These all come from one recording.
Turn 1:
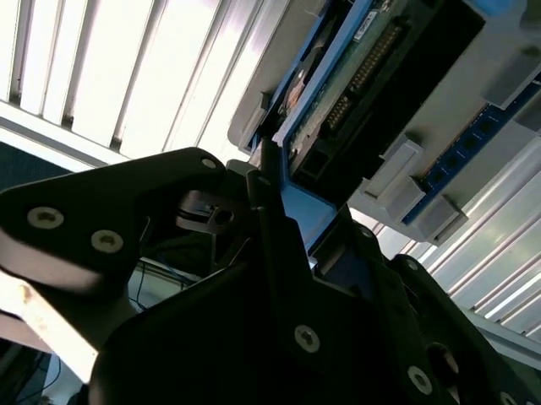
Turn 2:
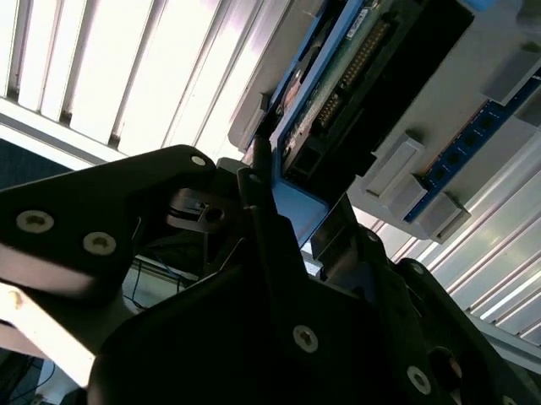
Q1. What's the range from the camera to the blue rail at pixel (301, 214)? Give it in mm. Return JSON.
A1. {"estimate_mm": 123}

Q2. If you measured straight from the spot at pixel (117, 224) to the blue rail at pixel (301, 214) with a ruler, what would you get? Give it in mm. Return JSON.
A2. {"estimate_mm": 66}

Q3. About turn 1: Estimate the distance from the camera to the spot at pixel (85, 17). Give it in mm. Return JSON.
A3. {"estimate_mm": 227}

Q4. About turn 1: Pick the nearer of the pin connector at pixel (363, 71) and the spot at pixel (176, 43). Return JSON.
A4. {"estimate": "pin connector at pixel (363, 71)"}

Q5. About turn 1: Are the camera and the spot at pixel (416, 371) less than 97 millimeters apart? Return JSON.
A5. {"estimate": true}

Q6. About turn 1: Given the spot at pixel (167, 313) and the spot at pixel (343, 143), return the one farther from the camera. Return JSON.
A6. {"estimate": "spot at pixel (343, 143)"}

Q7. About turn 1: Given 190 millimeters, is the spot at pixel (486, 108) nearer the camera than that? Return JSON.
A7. {"estimate": false}

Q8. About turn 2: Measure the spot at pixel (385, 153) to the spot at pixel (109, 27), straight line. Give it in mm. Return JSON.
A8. {"estimate_mm": 222}

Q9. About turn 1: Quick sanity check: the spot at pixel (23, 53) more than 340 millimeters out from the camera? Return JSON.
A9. {"estimate": false}

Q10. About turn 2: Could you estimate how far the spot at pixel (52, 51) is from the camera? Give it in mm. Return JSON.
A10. {"estimate_mm": 240}

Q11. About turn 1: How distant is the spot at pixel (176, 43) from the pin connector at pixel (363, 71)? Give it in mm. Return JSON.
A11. {"estimate_mm": 175}

